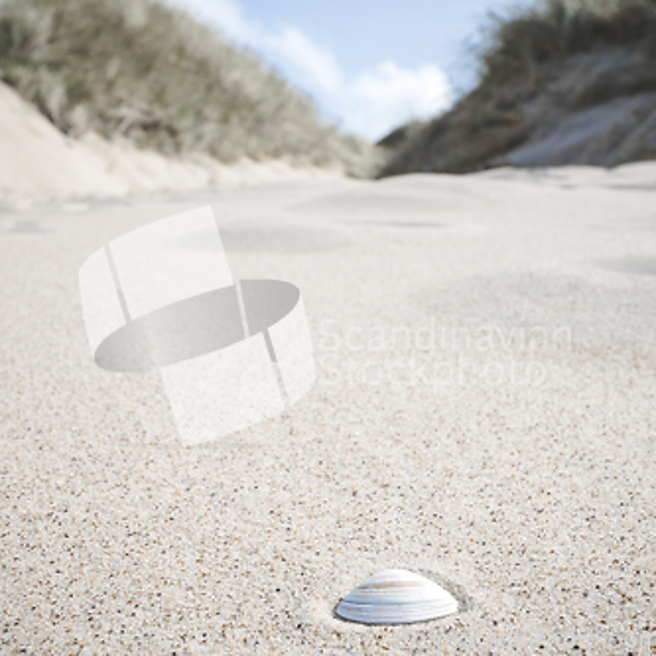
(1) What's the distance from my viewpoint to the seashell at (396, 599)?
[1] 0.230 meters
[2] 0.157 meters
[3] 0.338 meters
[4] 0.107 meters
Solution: 1
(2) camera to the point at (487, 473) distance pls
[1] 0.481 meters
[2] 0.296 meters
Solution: 2
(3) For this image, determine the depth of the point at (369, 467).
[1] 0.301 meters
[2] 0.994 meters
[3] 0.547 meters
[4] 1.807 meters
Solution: 1
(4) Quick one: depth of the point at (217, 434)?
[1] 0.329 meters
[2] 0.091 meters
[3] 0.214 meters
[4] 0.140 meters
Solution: 1
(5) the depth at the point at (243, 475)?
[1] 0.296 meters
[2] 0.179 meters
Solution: 1
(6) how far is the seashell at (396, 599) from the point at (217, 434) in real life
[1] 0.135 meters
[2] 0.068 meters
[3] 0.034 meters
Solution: 1
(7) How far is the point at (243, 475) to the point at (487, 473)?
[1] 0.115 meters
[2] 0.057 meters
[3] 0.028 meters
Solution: 1
